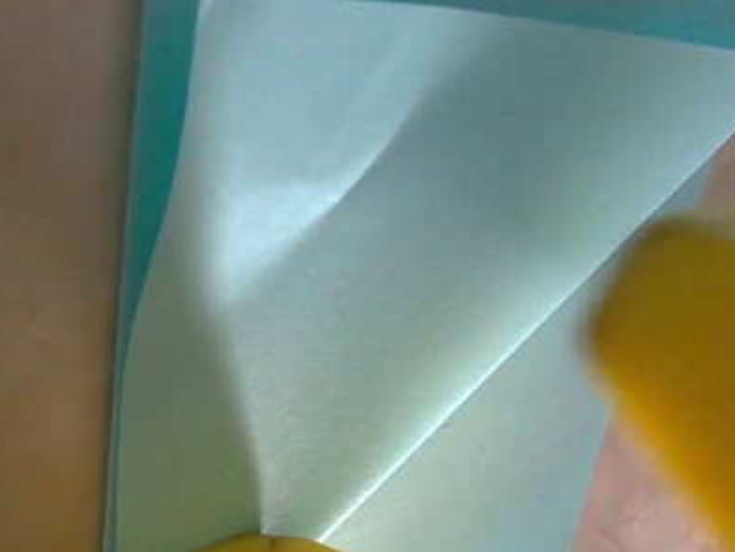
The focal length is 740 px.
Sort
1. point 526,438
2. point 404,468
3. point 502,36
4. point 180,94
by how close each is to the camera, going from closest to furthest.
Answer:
point 180,94 < point 502,36 < point 404,468 < point 526,438

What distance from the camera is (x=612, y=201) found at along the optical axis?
0.108 m

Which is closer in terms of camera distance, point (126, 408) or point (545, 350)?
point (126, 408)

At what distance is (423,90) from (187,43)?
0.027 m

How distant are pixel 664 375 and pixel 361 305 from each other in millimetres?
31

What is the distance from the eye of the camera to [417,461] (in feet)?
0.344

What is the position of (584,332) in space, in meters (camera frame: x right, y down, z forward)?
(0.021, 0.006, 0.075)

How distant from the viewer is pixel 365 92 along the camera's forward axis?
2.77 inches

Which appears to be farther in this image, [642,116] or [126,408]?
[642,116]

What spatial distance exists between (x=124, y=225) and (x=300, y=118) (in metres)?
0.019

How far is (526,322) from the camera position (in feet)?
0.352

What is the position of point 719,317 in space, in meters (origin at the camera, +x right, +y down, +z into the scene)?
(0.029, 0.004, 0.065)

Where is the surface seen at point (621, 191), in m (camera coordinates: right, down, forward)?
(0.035, -0.012, 0.108)

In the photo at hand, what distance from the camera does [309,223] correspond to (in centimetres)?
7.3

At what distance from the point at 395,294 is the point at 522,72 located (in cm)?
2.8

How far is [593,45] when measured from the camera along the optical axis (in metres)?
0.090

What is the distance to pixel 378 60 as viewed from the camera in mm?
70

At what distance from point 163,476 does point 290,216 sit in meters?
0.030

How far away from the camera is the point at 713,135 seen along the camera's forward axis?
4.67 inches

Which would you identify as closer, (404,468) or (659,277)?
(659,277)

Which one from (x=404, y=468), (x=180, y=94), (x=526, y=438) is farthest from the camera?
(x=526, y=438)

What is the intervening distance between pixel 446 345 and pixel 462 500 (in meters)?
0.035

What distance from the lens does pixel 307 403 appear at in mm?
84
